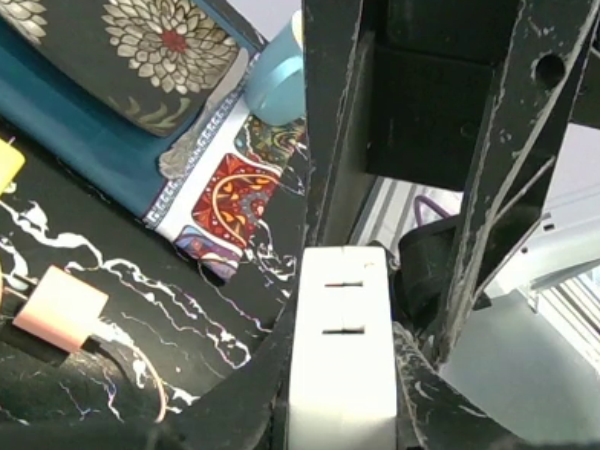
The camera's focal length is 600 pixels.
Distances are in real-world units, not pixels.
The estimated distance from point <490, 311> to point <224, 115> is 424 millimeters.
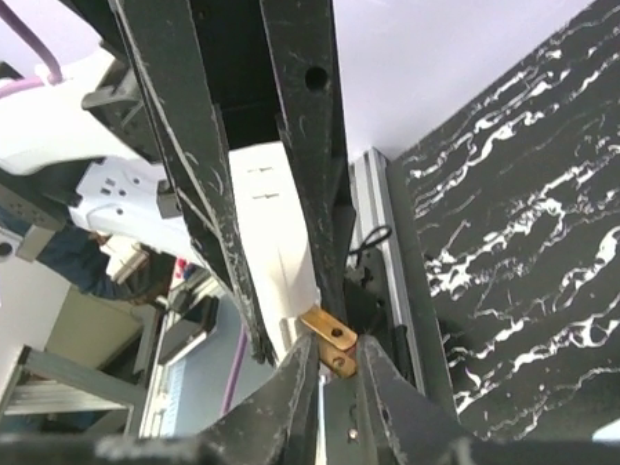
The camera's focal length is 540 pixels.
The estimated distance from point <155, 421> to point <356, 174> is 542 millimeters.
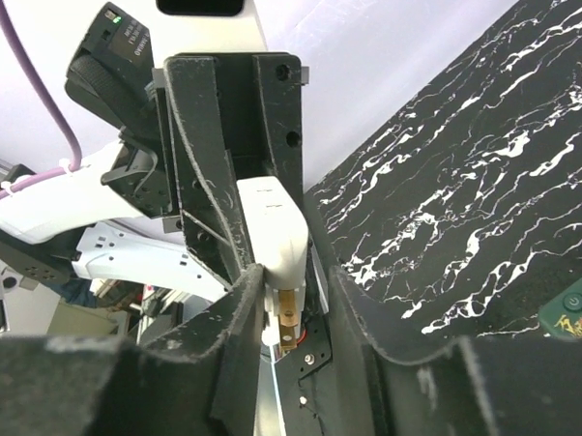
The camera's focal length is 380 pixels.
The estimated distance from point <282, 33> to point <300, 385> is 545 millimeters.
